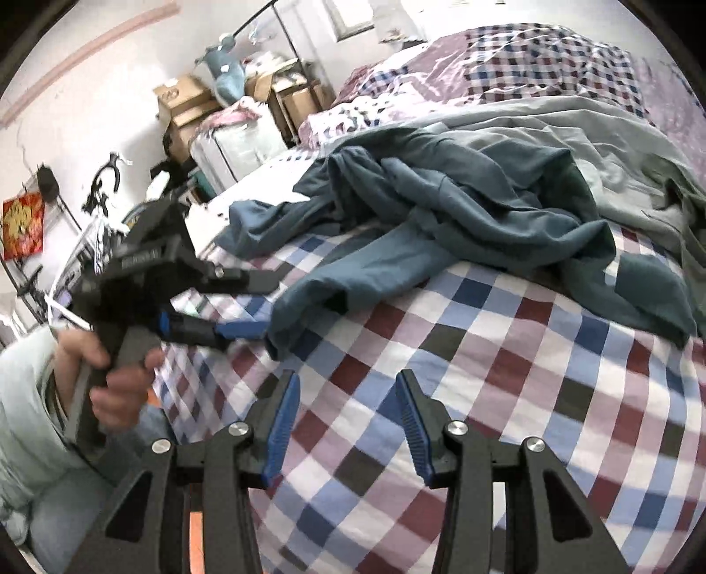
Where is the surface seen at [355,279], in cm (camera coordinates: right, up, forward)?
(0.5, 1.9, 18.8)

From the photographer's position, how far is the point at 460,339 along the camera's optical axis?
0.166 metres

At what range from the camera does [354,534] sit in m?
0.114

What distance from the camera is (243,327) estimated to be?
245 mm

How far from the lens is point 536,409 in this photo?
0.123 metres

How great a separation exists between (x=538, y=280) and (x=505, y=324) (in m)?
0.053

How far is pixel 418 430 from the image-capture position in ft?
0.267

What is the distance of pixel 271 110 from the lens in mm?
1166

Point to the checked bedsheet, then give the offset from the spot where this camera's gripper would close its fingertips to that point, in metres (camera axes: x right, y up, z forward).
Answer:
[485, 397], offset (0.080, -0.017, 0.011)

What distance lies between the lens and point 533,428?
11.8cm

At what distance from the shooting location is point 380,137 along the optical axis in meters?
0.272

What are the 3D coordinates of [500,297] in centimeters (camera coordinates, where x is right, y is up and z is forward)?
(10.9, 0.7, 17.4)

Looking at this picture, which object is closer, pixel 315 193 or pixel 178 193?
pixel 315 193

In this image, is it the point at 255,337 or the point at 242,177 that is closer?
the point at 255,337

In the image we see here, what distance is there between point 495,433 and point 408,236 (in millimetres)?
171

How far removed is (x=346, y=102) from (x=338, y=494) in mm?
1192

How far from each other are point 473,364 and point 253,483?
14.0 centimetres

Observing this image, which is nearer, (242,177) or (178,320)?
(178,320)
